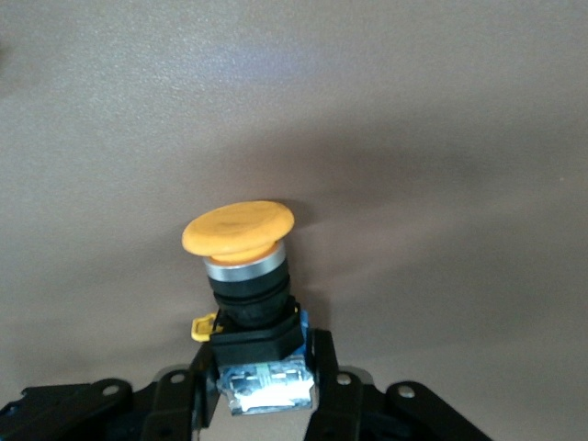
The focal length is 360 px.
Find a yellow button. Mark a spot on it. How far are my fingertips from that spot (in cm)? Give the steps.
Where the fingertips would meet: at (272, 351), depth ≈ 16.4 cm
Yellow button: at (235, 233), depth ≈ 12.0 cm
Ahead = object depth - fingertip depth = 12.0 - 16.4 = -4.4 cm
Right of the fingertips ≈ -1.0 cm
Down from the fingertips ≈ -5.6 cm
Distance = sqrt(ahead^2 + right^2 + down^2) = sqrt((-4.4)^2 + (-1.0)^2 + (-5.6)^2) = 7.2 cm
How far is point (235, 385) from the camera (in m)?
0.137
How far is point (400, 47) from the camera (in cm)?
12.6
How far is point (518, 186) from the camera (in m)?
0.140
